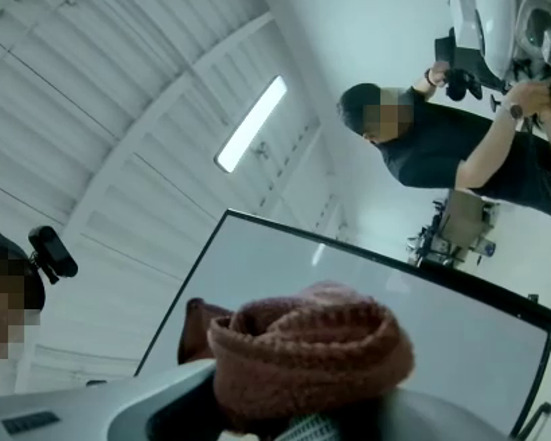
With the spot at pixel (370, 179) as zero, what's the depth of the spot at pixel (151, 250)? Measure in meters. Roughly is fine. -2.0
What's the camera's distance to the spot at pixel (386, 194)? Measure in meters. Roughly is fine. 3.6
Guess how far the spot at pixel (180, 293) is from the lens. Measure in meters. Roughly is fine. 0.6
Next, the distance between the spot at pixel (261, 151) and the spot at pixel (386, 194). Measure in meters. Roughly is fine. 2.7
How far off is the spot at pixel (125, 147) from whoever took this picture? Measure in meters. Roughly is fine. 1.2
